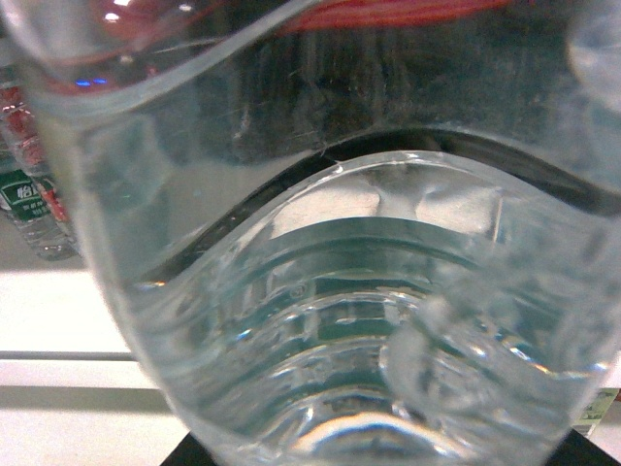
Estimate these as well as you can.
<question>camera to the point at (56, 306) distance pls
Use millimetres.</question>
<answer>~380 millimetres</answer>
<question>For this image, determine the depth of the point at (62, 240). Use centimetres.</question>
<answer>~42.5 centimetres</answer>
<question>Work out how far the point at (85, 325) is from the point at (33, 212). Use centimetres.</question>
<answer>~14.1 centimetres</answer>
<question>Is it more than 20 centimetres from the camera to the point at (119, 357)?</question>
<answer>Yes</answer>
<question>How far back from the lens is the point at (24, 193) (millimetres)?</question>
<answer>~384 millimetres</answer>
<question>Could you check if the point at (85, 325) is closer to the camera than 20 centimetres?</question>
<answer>No</answer>
